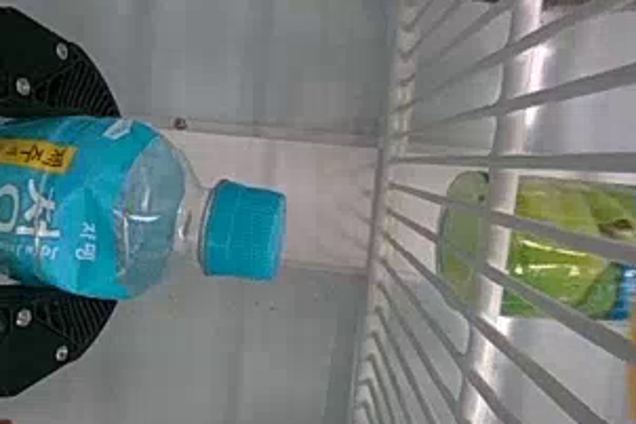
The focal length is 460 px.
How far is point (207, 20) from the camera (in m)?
0.330
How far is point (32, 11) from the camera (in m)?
0.332
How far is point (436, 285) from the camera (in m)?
0.192
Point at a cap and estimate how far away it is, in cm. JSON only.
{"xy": [247, 209], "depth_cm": 15.2}
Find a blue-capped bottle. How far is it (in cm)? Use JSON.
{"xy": [64, 201], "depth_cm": 13.2}
